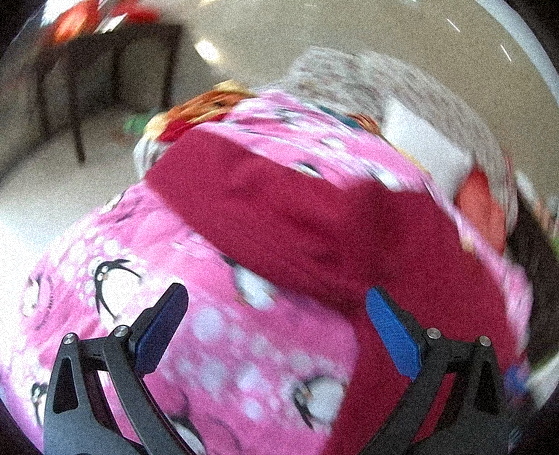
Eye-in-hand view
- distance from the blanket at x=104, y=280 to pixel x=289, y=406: 162 millimetres.
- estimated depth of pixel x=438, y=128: 603 millimetres.
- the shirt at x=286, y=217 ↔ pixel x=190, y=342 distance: 122 millimetres.
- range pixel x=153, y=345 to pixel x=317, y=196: 168 millimetres.
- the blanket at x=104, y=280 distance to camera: 122 millimetres.
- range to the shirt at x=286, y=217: 182 millimetres.
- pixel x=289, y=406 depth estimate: 109 millimetres.
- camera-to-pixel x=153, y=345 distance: 66 millimetres.
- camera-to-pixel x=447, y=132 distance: 594 millimetres.
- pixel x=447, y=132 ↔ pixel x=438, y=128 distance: 46 millimetres.
